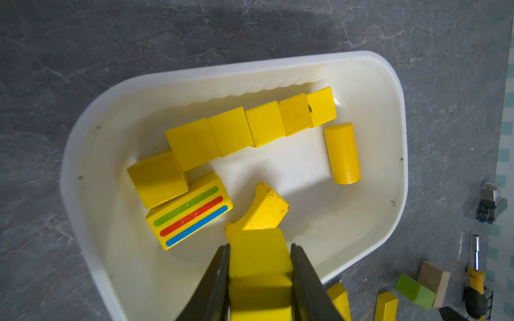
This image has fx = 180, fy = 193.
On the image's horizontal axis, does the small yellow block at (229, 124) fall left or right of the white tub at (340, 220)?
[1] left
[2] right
1
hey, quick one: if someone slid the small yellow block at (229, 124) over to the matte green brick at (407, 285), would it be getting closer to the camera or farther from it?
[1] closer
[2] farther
2
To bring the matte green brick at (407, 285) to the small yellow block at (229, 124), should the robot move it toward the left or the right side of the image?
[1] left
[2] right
1
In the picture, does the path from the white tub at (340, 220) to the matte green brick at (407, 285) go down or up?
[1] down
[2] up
1
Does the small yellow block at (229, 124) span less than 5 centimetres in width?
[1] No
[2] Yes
2
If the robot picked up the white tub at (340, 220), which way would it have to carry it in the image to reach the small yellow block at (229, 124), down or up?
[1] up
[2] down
1
